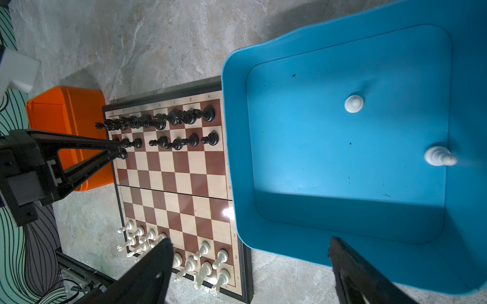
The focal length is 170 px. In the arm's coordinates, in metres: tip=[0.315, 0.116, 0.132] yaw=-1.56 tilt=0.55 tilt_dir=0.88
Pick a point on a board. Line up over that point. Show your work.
Board: at (173, 187)
Spot straight below the gripper: (291, 182)
Offset right in the picture ≈ -0.183 m
Offset up in the picture ≈ -0.027 m
Picture right, in the arm's axes = (cos(yaw), sin(yaw)) = (cos(-1.56), sin(-1.56)) = (0.011, -1.000)
Picture up, in the arm's axes = (-sin(yaw), cos(yaw)) = (1.000, 0.011)
Move = offset right × picture right + offset up × picture up = -0.183 × (0.011, -1.000) + (-0.027) × (1.000, 0.011) = (-0.029, 0.183) m
New position = tip + move = (0.315, 0.116) + (-0.029, 0.183) = (0.286, 0.299) m
Distance to move = √((-0.029)² + 0.183²) = 0.185 m
Lined up before moving (within 0.02 m)? 0.185 ≥ 0.02, so no
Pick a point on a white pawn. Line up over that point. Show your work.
White pawn: at (222, 258)
Spot straight below the gripper: (291, 182)
Offset right in the picture ≈ -0.089 m
Offset up in the picture ≈ -0.107 m
Picture right, in the arm's axes = (cos(yaw), sin(yaw)) = (cos(-1.56), sin(-1.56)) = (0.011, -1.000)
Picture up, in the arm's axes = (-sin(yaw), cos(yaw)) = (1.000, 0.011)
Move = offset right × picture right + offset up × picture up = -0.089 × (0.011, -1.000) + (-0.107) × (1.000, 0.011) = (-0.108, 0.088) m
New position = tip + move = (0.315, 0.116) + (-0.108, 0.088) = (0.207, 0.204) m
Distance to move = √((-0.108)² + 0.088²) = 0.139 m
Lined up before moving (within 0.02 m)? 0.139 ≥ 0.02, so no
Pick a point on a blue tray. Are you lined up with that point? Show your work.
Blue tray: at (330, 171)
Spot straight below the gripper: (291, 182)
Offset right in the picture ≈ 0.041 m
Offset up in the picture ≈ 0.017 m
Picture right, in the arm's axes = (cos(yaw), sin(yaw)) = (cos(-1.56), sin(-1.56)) = (0.011, -1.000)
Picture up, in the arm's axes = (-sin(yaw), cos(yaw)) = (1.000, 0.011)
Move = offset right × picture right + offset up × picture up = 0.041 × (0.011, -1.000) + 0.017 × (1.000, 0.011) = (0.017, -0.041) m
New position = tip + move = (0.315, 0.116) + (0.017, -0.041) = (0.332, 0.075) m
Distance to move = √(0.017² + (-0.041)²) = 0.044 m
Lined up (within 0.02 m)? 0.044 ≥ 0.02, so no
